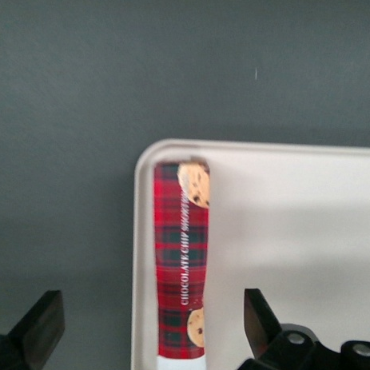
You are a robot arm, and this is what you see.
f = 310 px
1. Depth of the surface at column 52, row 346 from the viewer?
133 millimeters
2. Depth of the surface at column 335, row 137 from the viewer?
285 millimeters
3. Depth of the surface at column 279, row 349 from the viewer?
97 millimeters
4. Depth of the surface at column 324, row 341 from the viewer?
308 millimeters
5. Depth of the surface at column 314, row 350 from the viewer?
99 millimeters
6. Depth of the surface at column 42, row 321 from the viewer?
124 millimeters
